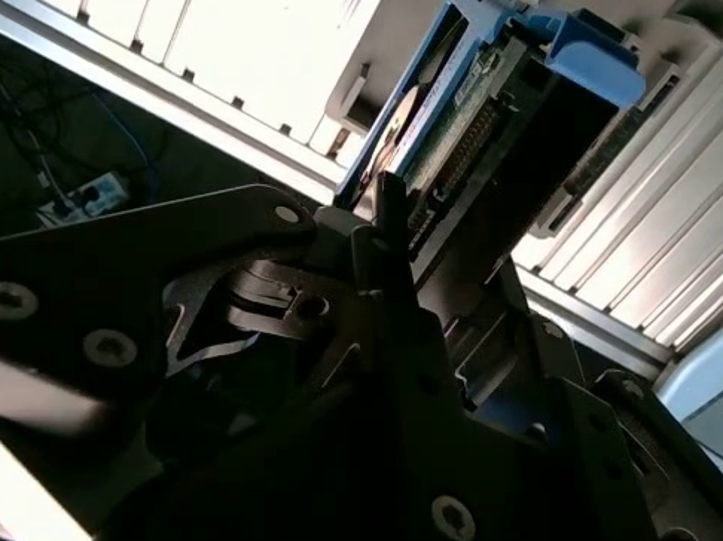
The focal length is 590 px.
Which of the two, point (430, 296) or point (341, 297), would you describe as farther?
point (430, 296)

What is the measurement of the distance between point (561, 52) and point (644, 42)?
1.140 ft

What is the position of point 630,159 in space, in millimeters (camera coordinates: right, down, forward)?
(209, -86, 449)

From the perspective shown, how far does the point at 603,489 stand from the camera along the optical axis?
0.080m

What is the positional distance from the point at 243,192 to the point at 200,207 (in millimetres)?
11

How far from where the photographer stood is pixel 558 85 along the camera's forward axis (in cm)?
11.6

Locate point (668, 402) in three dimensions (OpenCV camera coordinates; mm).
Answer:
(280, 120, 522)

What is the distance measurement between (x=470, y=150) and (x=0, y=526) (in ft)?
0.357

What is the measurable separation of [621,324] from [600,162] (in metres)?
0.175

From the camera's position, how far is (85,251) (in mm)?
83

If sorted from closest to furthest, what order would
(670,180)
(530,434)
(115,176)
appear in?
(530,434)
(670,180)
(115,176)

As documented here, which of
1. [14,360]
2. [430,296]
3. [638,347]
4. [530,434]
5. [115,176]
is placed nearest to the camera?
[14,360]

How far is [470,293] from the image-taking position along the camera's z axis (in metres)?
0.136

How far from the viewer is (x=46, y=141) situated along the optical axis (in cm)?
133.7

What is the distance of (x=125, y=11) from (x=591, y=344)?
0.469 m

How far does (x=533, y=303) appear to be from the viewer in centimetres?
51.9

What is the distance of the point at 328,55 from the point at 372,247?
344 millimetres

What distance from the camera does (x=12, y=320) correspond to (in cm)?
6.9

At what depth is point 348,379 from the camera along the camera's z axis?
0.092 meters

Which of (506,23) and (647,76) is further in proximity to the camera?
(647,76)

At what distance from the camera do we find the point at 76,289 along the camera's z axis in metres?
0.077

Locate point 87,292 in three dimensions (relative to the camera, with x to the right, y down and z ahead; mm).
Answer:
(-36, 3, 77)

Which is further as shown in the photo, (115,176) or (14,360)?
(115,176)
